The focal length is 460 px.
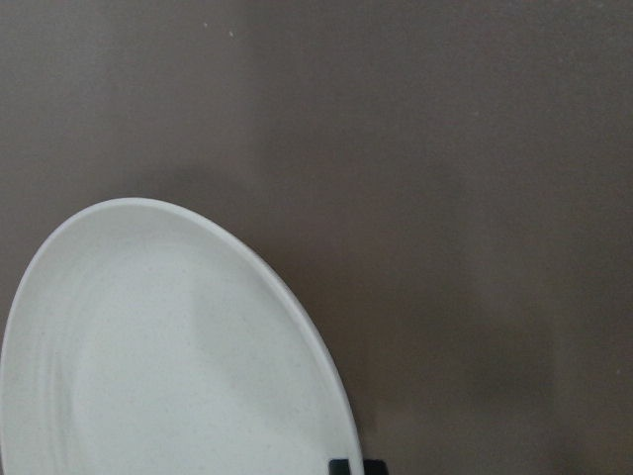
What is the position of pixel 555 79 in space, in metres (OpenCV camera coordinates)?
(0.079, -0.052, 0.151)

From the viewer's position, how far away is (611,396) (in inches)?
5.92

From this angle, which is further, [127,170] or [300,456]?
[127,170]

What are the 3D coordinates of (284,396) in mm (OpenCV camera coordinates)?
(-14, 67, 190)

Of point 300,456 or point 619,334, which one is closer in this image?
point 619,334

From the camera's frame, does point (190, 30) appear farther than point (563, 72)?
Yes

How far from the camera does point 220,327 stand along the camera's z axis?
201 mm

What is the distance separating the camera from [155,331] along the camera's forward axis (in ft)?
0.713

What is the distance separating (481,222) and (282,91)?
96mm

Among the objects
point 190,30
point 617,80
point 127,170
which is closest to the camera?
point 617,80

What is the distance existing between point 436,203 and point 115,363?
176 millimetres

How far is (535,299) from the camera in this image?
15.8 cm

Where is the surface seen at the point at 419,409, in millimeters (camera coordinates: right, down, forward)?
(39, 67, 177)

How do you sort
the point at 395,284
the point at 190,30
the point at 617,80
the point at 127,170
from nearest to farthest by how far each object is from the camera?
the point at 617,80 → the point at 395,284 → the point at 190,30 → the point at 127,170

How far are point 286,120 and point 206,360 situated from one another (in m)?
0.112

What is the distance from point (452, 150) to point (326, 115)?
0.052m

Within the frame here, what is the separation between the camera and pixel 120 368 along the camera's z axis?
0.752 ft

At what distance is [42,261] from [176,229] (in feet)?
0.246

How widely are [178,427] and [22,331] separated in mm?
97

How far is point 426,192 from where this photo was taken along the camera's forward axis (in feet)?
0.558

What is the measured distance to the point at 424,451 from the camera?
177mm

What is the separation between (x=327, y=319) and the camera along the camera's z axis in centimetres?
18.9

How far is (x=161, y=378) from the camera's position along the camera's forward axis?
8.59 inches
